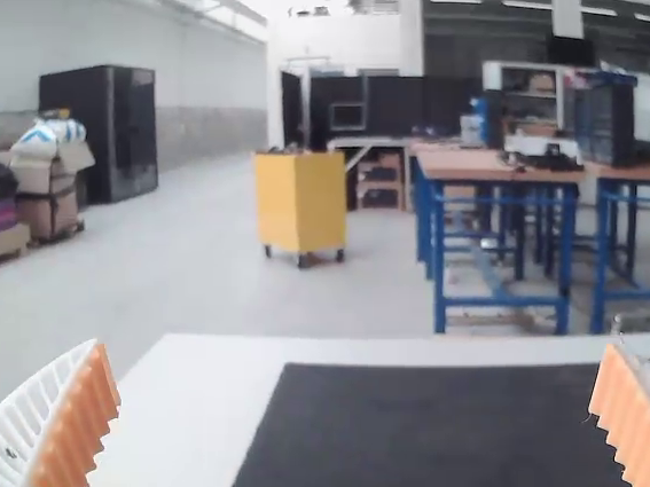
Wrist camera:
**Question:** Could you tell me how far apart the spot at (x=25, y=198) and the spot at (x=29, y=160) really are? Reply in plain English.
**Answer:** I get 0.36 metres.

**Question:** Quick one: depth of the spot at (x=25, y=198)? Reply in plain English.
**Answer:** It's 5.34 metres away.

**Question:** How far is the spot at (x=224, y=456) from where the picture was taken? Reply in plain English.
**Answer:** That's 0.73 metres.

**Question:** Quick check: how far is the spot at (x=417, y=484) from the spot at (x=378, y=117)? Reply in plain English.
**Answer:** Looks like 6.21 metres.

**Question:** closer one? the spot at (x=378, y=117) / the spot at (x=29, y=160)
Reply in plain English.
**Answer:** I'd say the spot at (x=29, y=160).

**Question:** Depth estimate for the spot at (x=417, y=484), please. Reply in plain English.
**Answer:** Depth: 0.66 metres.

